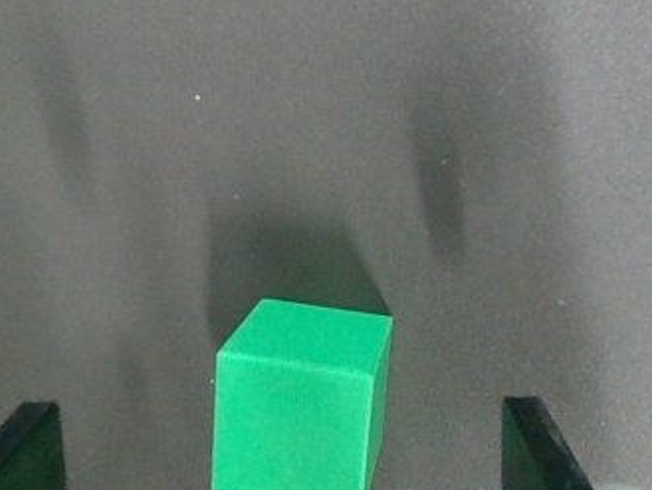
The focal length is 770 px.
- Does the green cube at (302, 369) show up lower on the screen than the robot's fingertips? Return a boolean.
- False
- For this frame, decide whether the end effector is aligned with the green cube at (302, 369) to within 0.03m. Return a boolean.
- True
